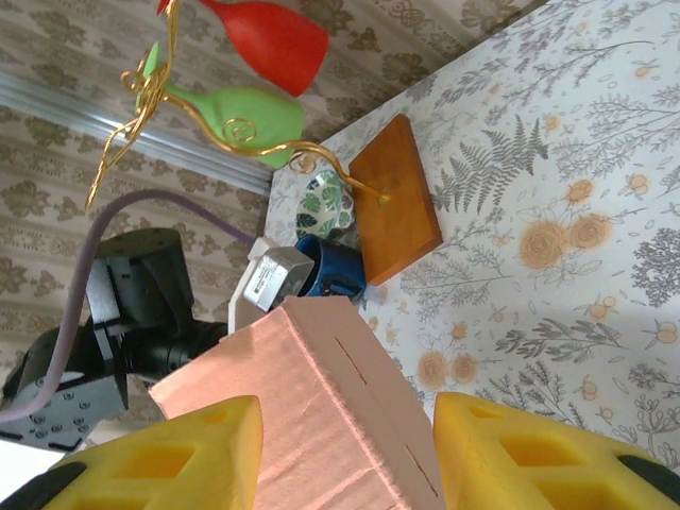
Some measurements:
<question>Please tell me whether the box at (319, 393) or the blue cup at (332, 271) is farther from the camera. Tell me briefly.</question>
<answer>The blue cup is further.</answer>
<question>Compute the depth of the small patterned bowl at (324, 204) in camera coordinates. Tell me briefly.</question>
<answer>Depth: 66.9 cm.</answer>
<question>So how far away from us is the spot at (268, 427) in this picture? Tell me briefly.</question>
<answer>That's 15.3 cm.</answer>
